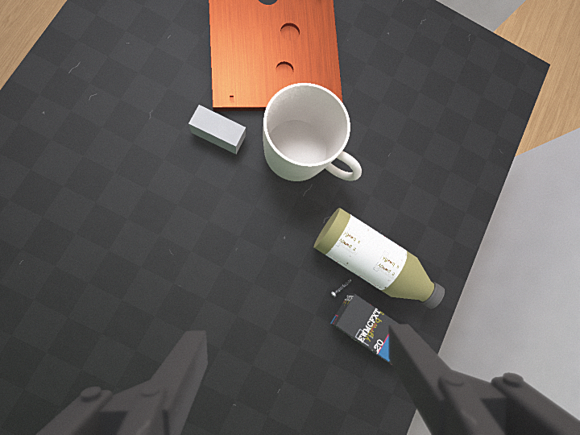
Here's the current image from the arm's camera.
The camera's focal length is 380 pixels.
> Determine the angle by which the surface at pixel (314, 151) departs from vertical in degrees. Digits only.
90
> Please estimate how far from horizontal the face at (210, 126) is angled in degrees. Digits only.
0
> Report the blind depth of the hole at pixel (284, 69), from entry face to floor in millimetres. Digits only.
6
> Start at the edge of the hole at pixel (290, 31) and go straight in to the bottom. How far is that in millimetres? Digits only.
6
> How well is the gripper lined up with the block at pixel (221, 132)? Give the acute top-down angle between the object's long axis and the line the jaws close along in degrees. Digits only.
26
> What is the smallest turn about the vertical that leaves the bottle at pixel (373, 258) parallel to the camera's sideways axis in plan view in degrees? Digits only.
32
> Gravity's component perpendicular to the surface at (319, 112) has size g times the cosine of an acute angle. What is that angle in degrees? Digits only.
86
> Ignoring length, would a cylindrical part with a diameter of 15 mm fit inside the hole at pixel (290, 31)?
Yes.
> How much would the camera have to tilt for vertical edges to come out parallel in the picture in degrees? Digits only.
78
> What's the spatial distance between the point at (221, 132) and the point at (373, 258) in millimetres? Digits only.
230
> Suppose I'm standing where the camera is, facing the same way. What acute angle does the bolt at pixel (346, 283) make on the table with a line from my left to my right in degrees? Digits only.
38
